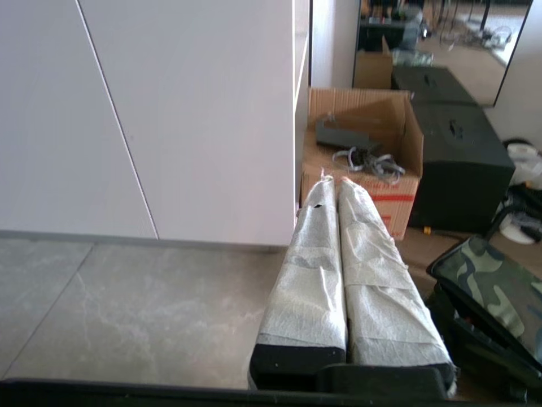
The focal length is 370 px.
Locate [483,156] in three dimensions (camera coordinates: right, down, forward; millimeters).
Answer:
(577, -128, 931)

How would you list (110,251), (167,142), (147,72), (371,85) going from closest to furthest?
(147,72) → (167,142) → (110,251) → (371,85)

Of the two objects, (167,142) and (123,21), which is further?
(167,142)

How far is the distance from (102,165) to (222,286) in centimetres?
41.5

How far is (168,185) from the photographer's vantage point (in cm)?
84.5

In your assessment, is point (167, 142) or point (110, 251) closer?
point (167, 142)

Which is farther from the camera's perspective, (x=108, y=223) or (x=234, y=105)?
(x=108, y=223)

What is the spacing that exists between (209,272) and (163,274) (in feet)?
0.413

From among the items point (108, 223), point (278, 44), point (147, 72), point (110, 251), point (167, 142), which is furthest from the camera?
point (110, 251)

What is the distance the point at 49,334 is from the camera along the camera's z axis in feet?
2.924

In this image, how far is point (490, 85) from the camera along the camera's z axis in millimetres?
1157

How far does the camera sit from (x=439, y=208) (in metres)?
1.020

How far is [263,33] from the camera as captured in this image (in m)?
0.594

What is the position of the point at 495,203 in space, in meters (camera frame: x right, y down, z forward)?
(0.641, -0.001, 0.969)

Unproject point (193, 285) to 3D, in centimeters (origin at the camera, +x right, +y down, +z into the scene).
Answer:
(-20.3, 21.8, 98.2)

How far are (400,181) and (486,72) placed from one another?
1.896 ft

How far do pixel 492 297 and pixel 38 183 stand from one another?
3.440 ft

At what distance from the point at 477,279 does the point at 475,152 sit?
1.332 ft

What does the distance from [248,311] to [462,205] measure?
67.1cm

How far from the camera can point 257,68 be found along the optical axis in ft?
2.076

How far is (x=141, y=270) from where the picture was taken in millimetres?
1031

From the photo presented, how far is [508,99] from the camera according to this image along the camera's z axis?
117.8cm

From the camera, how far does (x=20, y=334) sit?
900mm
